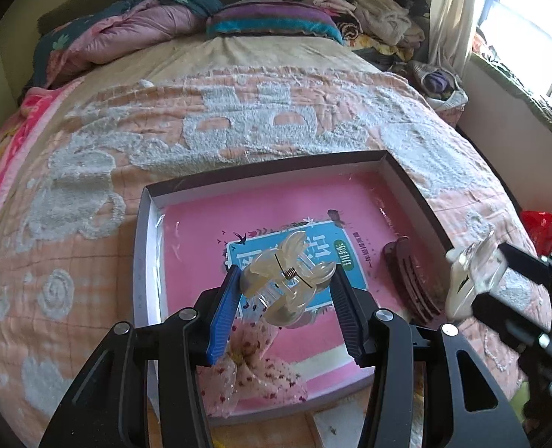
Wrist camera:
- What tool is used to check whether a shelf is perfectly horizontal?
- A spirit level
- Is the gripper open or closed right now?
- The two gripper fingers at the bottom look open, with a gap between them.
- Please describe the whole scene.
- A shallow box with a pink inside sits on a patchwork-style bedspread, holding a blue card, a piece of sheer pale fabric and a dark curved item. Black gripper fingers reach in from the bottom near a shiny, crumpled, see-through object. Folded cloths are piled at the far end, and another black gripper holds something pale on the right.
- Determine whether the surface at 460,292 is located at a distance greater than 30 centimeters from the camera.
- nope
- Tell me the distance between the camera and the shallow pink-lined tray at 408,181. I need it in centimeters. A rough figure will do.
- 24 centimeters
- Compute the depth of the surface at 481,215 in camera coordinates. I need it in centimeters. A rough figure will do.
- 27 centimeters
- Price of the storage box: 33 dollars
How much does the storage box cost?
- The storage box costs 33 dollars.
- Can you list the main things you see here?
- I can see a shallow open box with a few small items inside, a shiny crumpled object, a patterned bedspread, some folded fabrics and black gripper fingers.
